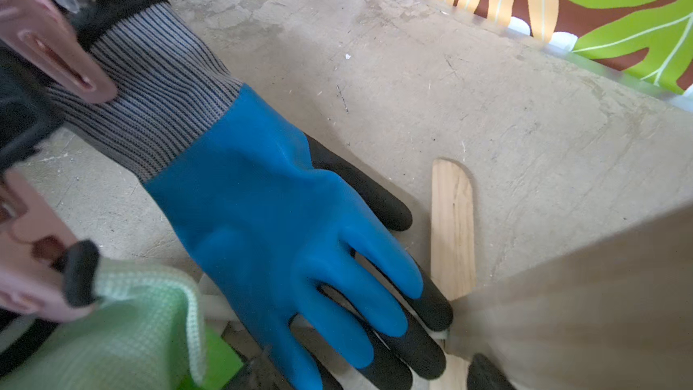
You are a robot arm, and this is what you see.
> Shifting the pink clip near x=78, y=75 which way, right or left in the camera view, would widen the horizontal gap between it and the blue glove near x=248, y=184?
Left
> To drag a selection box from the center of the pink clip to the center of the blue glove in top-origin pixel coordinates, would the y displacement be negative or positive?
Positive
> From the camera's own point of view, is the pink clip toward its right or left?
Left
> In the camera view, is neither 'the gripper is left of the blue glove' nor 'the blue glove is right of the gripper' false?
No
